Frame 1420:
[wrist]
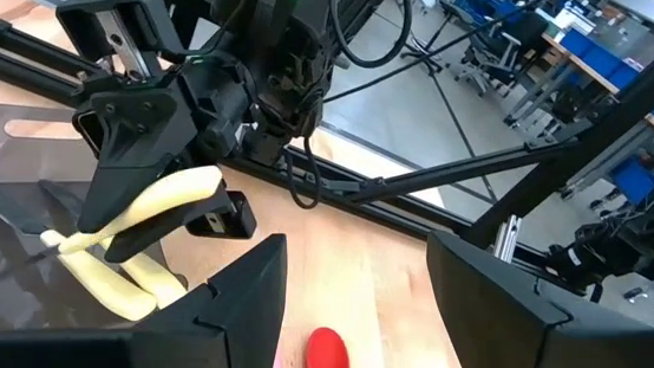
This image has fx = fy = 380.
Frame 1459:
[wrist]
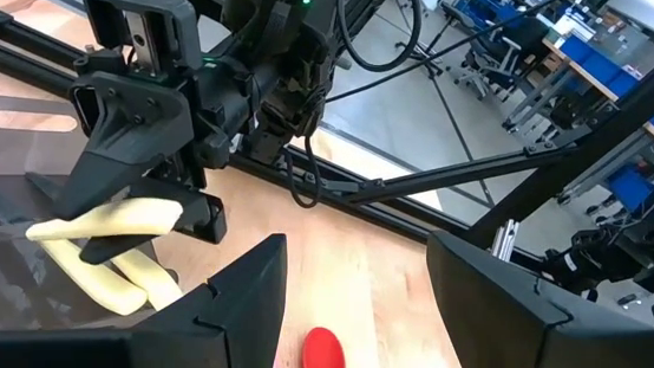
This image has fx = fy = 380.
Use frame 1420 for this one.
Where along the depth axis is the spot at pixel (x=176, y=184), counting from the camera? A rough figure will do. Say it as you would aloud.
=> nineteen centimetres
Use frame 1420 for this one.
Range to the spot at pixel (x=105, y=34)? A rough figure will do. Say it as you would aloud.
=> twenty centimetres
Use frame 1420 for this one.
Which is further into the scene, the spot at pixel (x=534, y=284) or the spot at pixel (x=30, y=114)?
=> the spot at pixel (x=30, y=114)
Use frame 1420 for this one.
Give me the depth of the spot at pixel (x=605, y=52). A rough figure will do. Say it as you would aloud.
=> three hundred sixty-four centimetres
